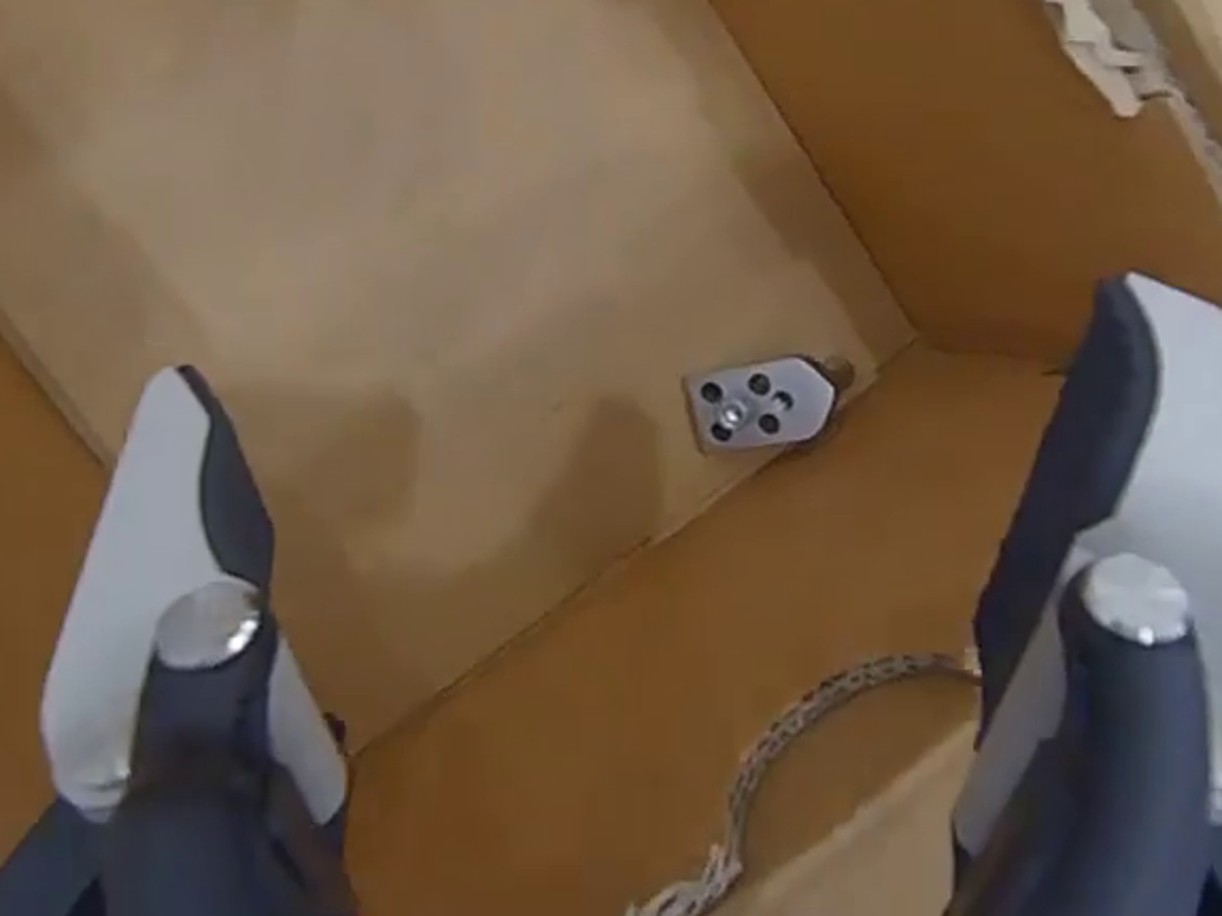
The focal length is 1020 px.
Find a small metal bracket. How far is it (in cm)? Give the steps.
Position in the image: (778, 400)
Opposite edges: (691, 418), (837, 392)
Size in pixels = √((837 - 691)² + (418 - 392)²) = 148 px
Actual size ≈ 4.4 cm
Depth = focal length × actual size / size in pixels = 1020 × 4.4 / 148 = 30.3 cm
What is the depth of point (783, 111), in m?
0.31
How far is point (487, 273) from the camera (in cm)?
29.8
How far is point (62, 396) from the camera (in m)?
0.28
